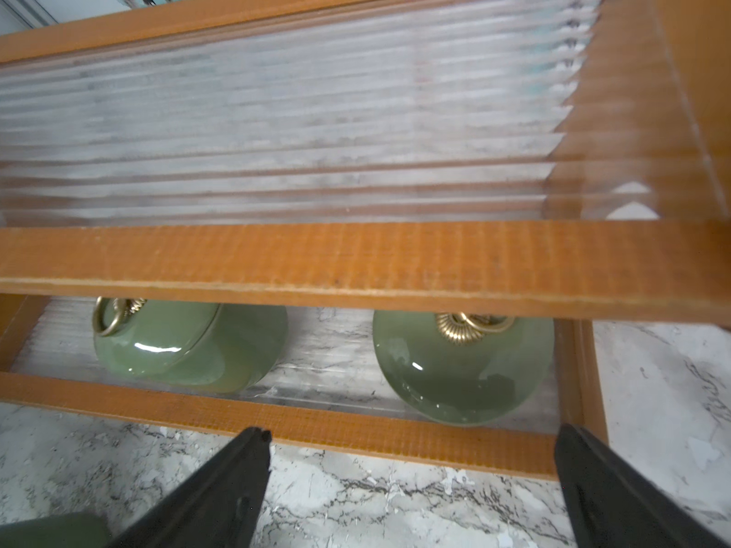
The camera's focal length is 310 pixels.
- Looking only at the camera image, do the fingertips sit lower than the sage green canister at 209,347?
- Yes.
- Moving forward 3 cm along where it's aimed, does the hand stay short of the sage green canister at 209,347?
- yes
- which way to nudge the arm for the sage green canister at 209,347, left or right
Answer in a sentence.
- Compared with the jaws, the sage green canister at 209,347 is off to the left.
